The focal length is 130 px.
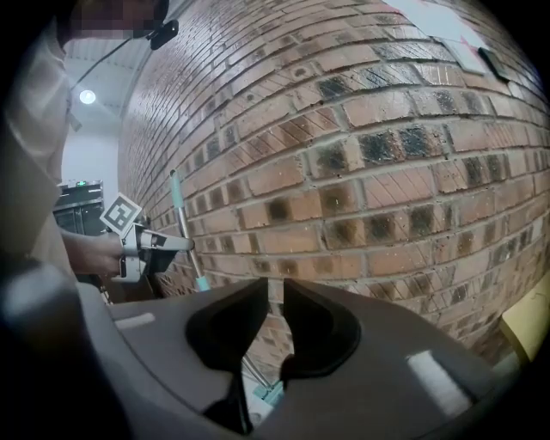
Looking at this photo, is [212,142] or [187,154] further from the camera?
[187,154]

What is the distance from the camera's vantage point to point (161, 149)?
42.8 cm

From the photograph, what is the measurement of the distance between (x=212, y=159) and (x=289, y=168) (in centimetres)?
20.1

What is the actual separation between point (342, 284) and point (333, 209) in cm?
13.9

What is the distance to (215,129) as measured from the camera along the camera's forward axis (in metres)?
0.268

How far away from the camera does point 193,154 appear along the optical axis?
12.51 inches

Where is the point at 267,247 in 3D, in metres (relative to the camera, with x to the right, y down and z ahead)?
(-0.016, 0.066, 0.260)

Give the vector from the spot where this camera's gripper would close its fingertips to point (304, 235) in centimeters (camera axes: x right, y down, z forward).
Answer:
(5.8, -1.9, 11.5)

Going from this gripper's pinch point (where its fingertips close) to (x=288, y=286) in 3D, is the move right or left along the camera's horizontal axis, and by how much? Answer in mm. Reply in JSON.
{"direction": "right", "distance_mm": 17}

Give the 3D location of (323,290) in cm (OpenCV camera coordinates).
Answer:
(3.3, 5.0, 7.8)

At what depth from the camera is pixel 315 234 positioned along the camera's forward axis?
0.212 metres

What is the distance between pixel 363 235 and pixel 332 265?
7.5 cm

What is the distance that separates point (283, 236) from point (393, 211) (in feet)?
0.614

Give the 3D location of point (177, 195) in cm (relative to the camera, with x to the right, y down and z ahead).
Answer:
(-22.1, -4.6, 25.2)

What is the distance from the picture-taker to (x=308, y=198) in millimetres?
207

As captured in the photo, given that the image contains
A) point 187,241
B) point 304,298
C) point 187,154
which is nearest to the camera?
point 304,298

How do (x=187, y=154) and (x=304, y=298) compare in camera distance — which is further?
(x=187, y=154)

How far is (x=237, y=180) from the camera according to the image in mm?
263

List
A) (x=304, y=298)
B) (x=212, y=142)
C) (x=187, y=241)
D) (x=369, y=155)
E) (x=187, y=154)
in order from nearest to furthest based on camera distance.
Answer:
(x=304, y=298)
(x=369, y=155)
(x=187, y=241)
(x=212, y=142)
(x=187, y=154)

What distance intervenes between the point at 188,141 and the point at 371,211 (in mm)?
491

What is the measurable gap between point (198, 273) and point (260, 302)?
0.236 metres

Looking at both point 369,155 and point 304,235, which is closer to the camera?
point 369,155

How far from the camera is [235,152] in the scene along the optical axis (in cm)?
25.2

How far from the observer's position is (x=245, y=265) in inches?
11.78

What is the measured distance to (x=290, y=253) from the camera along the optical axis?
0.239m

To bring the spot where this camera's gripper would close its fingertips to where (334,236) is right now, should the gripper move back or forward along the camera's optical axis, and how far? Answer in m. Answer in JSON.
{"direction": "forward", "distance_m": 0.093}

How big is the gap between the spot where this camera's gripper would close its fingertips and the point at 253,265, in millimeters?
194
